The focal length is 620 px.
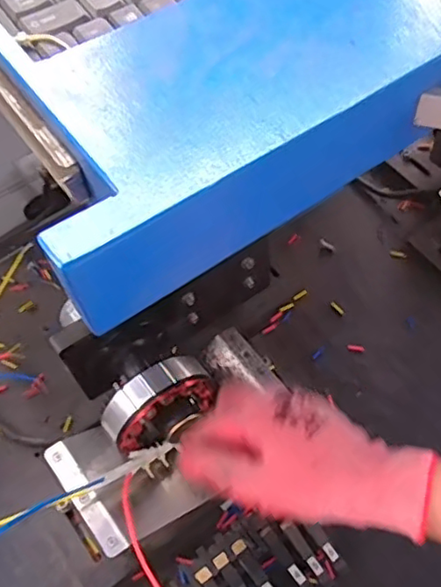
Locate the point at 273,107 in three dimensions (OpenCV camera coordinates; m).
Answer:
(0.022, -0.073, 0.244)

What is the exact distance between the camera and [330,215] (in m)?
0.676

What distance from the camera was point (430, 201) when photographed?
655 millimetres

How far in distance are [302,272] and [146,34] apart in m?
0.392

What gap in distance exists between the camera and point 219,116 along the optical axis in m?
0.244

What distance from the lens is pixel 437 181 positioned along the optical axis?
26.28 inches

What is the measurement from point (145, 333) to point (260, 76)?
29.3 centimetres

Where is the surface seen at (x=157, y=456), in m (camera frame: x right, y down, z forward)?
(-0.047, 0.131, 0.499)

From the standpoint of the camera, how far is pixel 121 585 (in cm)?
49.8

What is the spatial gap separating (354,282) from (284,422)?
0.963 feet

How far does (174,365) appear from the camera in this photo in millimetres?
479

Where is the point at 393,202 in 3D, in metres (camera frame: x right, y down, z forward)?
(0.196, -0.101, 0.672)

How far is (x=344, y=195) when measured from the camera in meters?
0.688

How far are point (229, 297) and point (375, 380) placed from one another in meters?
0.160

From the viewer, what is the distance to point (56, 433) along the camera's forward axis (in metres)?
0.569

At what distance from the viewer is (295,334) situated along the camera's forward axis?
60.0cm
